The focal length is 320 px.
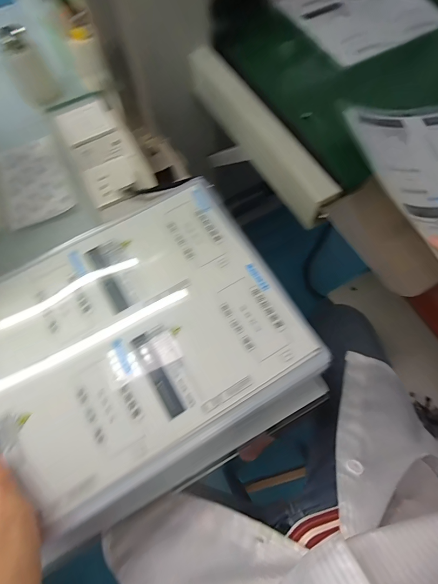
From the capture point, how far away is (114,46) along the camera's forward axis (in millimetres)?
433

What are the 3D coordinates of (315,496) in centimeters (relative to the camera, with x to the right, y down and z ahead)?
(12.8, 27.0, 41.7)

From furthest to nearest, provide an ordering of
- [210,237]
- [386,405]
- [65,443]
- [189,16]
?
[189,16] > [386,405] > [210,237] > [65,443]

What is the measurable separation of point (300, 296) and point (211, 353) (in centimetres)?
67.1

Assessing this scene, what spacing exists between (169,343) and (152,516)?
24.7 cm

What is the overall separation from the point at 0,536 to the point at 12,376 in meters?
0.147

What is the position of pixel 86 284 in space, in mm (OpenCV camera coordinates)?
(-160, -9, 381)

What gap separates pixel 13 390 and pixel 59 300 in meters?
0.107

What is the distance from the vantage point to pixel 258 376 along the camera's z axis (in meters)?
0.341

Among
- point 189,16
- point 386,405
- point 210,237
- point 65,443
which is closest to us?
point 65,443

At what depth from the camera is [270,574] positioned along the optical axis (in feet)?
1.041

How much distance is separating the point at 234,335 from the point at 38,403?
0.220m

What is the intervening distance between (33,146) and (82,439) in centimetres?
52.6

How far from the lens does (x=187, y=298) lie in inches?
14.68

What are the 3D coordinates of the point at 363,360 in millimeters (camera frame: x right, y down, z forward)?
(240, 114, 525)

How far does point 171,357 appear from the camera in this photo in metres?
0.348

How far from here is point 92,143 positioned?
58.2 centimetres

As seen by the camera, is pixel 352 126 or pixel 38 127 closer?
pixel 352 126

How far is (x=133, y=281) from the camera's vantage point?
384 mm

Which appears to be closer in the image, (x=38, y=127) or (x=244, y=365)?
(x=244, y=365)

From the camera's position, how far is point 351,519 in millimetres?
304

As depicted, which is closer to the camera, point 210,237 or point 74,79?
point 210,237

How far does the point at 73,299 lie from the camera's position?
376 millimetres
